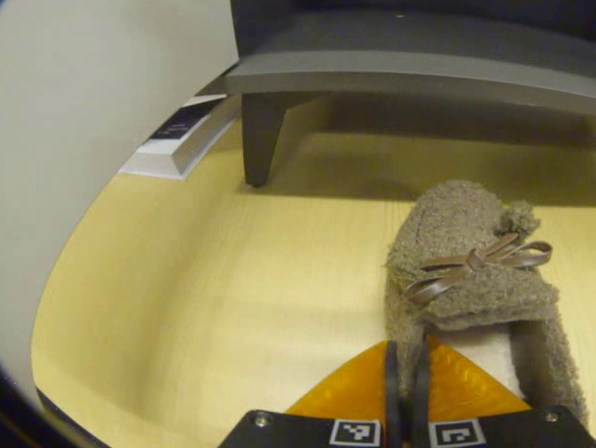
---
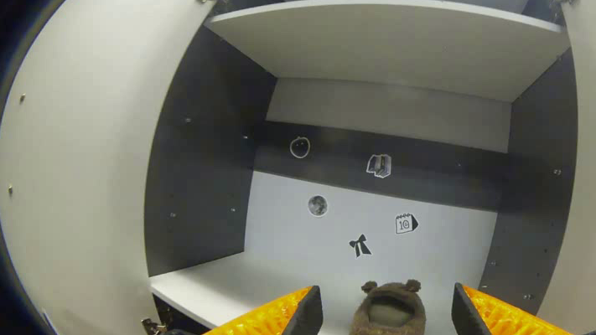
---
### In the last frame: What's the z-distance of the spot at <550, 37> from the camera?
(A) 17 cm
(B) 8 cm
A

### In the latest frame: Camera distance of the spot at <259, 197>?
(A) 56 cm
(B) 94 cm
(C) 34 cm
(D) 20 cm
A

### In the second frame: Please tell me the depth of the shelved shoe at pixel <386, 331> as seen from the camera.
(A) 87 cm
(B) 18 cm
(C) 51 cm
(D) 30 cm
B

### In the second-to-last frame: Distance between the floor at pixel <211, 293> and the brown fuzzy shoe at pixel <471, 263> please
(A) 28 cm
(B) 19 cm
B

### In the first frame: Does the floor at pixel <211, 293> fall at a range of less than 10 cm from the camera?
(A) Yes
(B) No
B

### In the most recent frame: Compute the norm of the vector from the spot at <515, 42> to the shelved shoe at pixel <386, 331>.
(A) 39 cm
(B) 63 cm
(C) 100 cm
A

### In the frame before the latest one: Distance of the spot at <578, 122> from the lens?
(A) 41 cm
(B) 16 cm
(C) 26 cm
C

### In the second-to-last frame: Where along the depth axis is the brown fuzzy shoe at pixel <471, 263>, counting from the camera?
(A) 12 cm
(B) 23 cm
A

